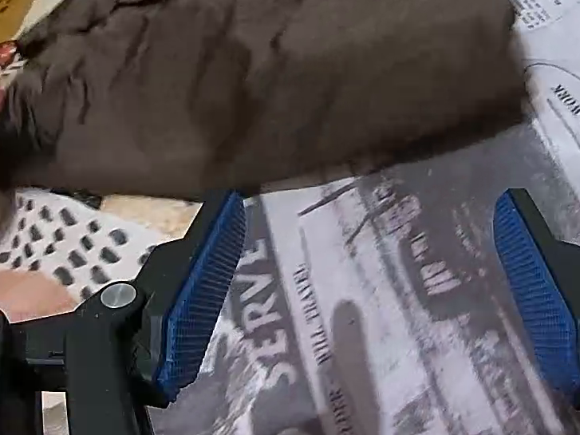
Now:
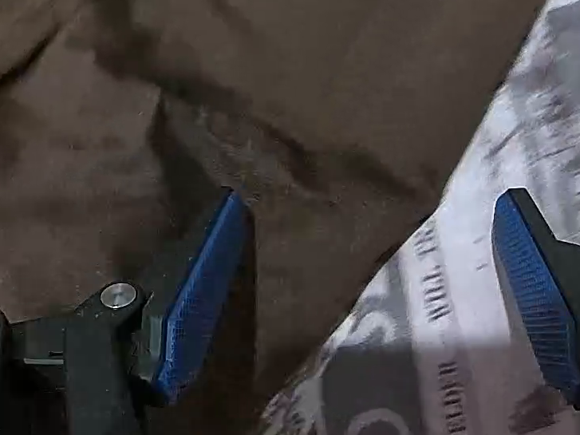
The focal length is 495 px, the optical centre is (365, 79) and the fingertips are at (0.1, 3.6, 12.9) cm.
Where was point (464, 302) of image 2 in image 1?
[340, 346]
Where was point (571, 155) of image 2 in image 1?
[408, 228]
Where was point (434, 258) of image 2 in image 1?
[317, 318]
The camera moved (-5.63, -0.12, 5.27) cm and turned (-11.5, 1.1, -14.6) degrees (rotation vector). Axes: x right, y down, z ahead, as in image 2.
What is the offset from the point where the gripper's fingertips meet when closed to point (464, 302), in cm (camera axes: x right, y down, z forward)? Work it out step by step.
Same point in image 1: (340, 346)
Lens distortion: too large to triangulate
Depth ≈ 11.7 cm
Right of the camera ≈ 2.6 cm
Down from the camera ≈ 5.8 cm
Offset = (right, down, depth) - fingertips = (2.6, 5.8, 11.7) - (0.1, 3.6, 12.9) = (2.5, 2.2, -1.2) cm
Between the fingers? maybe
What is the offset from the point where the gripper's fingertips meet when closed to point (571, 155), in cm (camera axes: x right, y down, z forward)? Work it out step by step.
Same point in image 1: (408, 228)
Lens distortion: too large to triangulate
Depth ≈ 13.0 cm
Right of the camera ≈ 5.8 cm
Down from the camera ≈ 2.1 cm
Offset = (right, down, depth) - fingertips = (5.8, 2.1, 13.0) - (0.1, 3.6, 12.9) = (5.7, -1.5, 0.1) cm
Between the fingers? no
